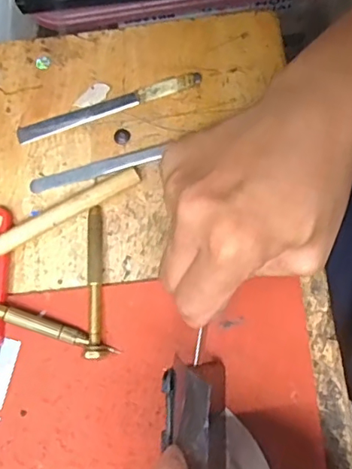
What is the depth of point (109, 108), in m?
0.354
